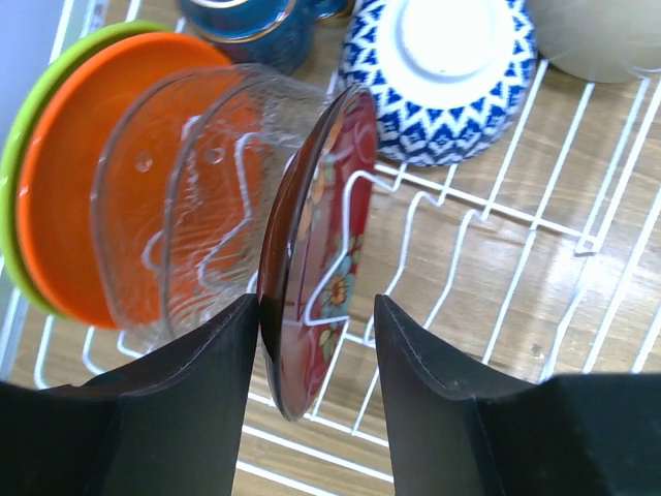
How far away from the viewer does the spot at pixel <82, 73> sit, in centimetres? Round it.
15 centimetres

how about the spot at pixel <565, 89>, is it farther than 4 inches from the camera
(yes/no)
yes

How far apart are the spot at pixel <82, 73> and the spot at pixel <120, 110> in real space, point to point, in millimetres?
21 millimetres

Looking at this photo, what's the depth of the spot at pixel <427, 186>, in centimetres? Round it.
26 centimetres

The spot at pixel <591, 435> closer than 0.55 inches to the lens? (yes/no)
no

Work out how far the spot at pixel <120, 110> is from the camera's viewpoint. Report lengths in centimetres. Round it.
16 centimetres

